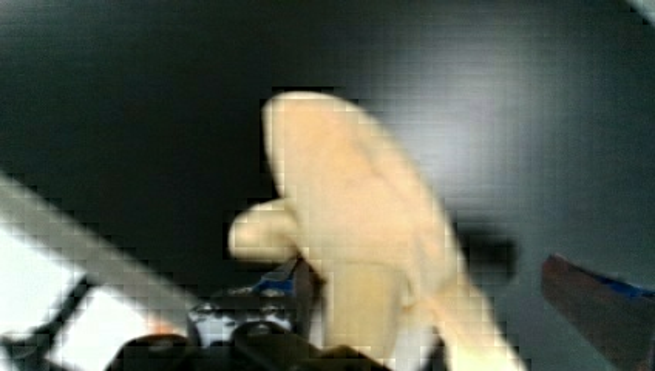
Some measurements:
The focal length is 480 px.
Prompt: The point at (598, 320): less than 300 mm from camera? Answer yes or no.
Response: Yes.

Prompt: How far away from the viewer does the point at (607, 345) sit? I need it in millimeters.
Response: About 132 mm.

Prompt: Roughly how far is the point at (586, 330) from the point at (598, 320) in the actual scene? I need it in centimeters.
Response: About 0.8 cm.

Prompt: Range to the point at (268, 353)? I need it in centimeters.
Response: About 9.4 cm.

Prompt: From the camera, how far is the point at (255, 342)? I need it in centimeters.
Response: About 9.8 cm.

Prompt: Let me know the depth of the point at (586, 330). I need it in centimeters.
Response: About 14.4 cm.

